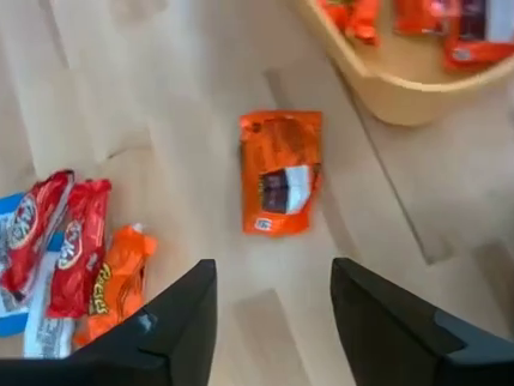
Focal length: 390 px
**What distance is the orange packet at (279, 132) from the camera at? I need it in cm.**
23.8 centimeters.

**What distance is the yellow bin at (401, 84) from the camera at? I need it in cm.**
16.2 centimeters.

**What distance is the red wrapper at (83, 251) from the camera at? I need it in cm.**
24.1 centimeters.

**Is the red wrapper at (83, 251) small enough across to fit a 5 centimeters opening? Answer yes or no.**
Yes.

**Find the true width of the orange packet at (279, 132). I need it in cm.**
4.6 centimeters.

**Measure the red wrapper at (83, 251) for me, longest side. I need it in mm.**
87 millimeters.

